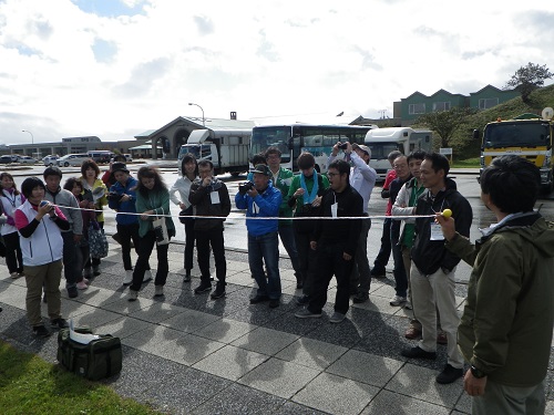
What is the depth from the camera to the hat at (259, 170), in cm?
520.0
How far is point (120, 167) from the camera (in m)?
6.050
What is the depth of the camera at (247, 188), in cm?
513.0
